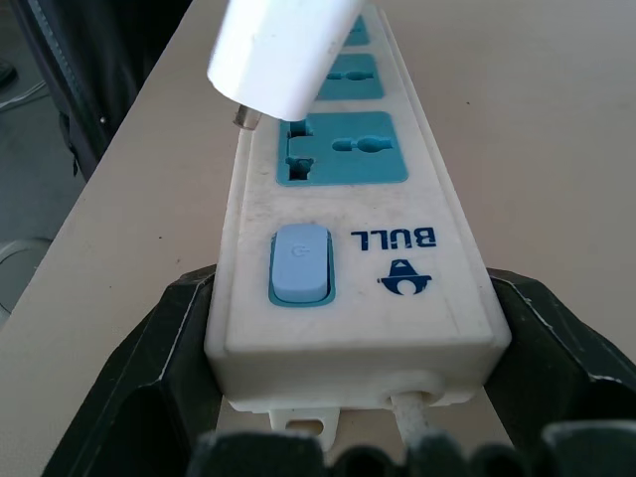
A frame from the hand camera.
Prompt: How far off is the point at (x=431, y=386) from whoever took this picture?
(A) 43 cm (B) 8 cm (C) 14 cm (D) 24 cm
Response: (B)

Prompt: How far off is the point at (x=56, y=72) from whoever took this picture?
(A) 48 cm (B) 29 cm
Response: (A)

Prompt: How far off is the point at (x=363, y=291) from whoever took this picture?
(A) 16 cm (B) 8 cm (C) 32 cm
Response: (B)

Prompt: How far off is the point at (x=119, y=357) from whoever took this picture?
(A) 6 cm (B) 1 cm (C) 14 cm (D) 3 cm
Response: (A)

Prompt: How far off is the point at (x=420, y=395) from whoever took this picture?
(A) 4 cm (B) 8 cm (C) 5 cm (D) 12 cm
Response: (B)

